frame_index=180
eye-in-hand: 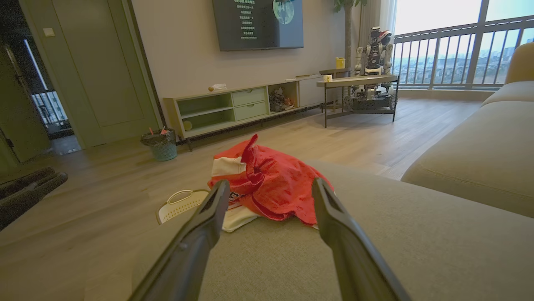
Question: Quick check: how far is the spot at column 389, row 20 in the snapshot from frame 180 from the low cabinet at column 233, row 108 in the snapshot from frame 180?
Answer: around 2.58 metres

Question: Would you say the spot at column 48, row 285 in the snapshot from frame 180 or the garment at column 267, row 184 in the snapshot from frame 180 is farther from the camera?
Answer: the spot at column 48, row 285 in the snapshot from frame 180

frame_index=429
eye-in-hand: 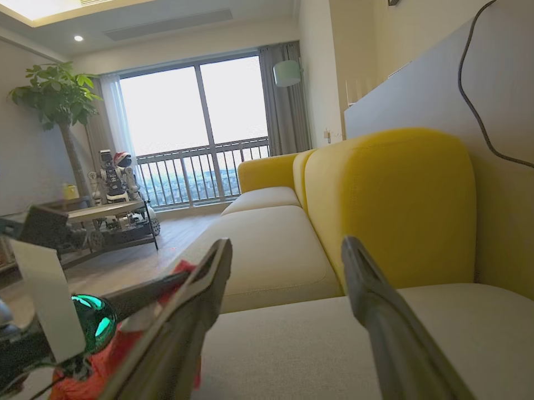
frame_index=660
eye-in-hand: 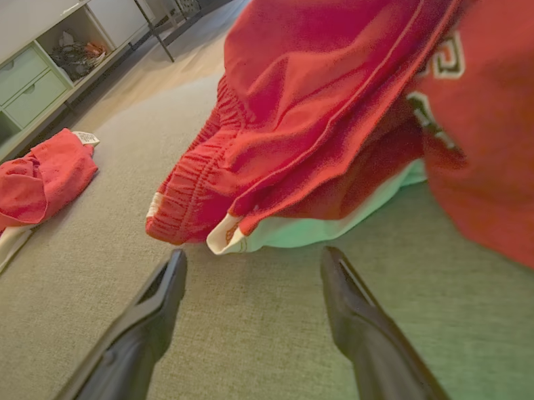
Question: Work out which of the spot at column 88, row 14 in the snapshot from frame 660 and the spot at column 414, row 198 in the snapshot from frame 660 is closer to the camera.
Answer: the spot at column 414, row 198 in the snapshot from frame 660

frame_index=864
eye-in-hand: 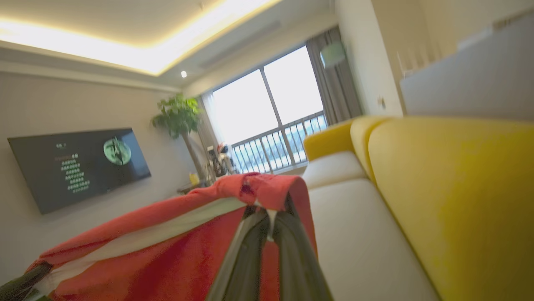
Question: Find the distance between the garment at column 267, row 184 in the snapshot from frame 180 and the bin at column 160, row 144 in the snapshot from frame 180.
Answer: around 1.60 metres

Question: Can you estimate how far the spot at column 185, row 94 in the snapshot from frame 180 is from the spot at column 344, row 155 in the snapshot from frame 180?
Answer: around 1.56 metres

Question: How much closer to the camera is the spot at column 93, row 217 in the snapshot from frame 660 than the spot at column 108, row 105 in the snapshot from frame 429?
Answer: 3.08 metres

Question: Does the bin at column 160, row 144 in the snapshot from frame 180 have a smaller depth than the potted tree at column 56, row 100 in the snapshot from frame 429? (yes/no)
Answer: yes

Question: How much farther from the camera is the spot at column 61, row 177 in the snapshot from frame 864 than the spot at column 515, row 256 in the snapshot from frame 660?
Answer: 1.63 metres

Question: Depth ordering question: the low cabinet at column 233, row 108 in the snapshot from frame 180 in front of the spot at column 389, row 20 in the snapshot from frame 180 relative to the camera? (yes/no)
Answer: yes

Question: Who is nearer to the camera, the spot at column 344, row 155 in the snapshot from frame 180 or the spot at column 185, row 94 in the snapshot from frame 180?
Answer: the spot at column 344, row 155 in the snapshot from frame 180

